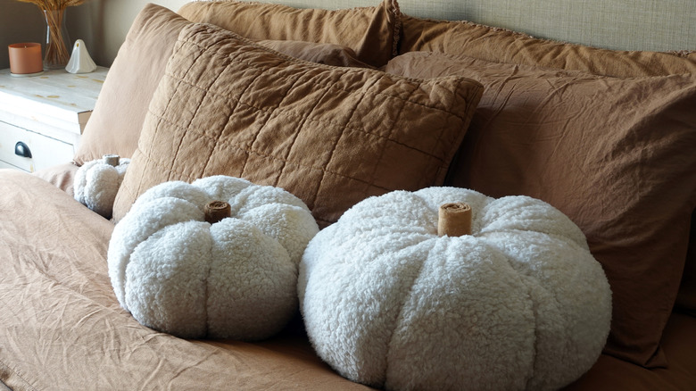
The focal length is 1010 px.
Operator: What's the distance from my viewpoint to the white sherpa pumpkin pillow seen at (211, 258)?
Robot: Estimated at 1.4 metres.
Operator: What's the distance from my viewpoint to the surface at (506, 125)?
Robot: Estimated at 1.7 metres.
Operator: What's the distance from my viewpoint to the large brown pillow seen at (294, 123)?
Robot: Estimated at 1.7 metres.
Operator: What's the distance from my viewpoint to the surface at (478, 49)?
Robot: Estimated at 1.9 metres.
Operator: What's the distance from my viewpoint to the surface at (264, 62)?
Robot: Estimated at 1.8 metres.
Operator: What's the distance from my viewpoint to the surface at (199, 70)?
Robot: Estimated at 1.9 metres.
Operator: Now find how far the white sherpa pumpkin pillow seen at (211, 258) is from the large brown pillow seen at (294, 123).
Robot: I'd say 0.4 metres.
